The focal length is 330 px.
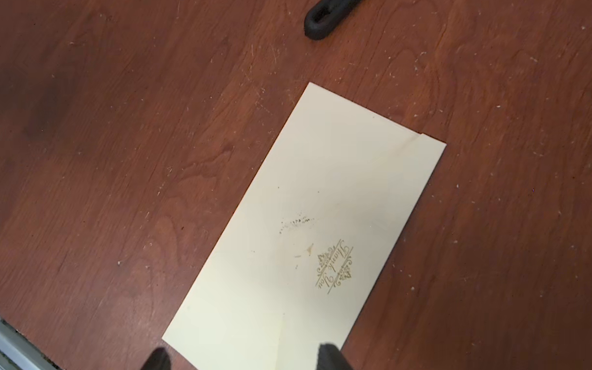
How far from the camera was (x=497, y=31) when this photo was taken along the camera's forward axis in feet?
0.911

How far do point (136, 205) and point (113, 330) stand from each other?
0.093 meters

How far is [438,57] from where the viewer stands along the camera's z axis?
0.275 m

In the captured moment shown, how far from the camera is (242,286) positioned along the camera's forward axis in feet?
0.793

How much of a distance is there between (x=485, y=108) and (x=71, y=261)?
0.345m

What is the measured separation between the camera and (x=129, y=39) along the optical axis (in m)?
0.295

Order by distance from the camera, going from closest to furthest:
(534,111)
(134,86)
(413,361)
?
(413,361)
(534,111)
(134,86)

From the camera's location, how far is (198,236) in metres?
0.252

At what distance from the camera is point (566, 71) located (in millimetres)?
269

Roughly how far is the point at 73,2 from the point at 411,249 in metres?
0.387

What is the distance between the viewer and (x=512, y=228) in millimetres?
247

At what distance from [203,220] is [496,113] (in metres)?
0.229

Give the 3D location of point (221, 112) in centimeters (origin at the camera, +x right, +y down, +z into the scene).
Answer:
(-6.6, -5.8, 27.4)

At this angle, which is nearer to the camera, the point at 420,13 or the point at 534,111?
the point at 534,111

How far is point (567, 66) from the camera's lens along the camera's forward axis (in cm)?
26.9

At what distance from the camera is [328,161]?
10.21 inches

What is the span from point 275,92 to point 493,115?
161 mm

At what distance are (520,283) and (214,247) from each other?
0.207 meters

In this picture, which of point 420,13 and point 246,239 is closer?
point 246,239

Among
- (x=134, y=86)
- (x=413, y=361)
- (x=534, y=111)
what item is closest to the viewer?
(x=413, y=361)

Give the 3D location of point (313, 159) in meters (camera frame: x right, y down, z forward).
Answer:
(0.011, -0.019, 0.260)

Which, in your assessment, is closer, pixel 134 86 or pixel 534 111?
pixel 534 111

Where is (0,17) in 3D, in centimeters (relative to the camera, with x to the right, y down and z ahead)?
(-32.8, -17.5, 31.1)
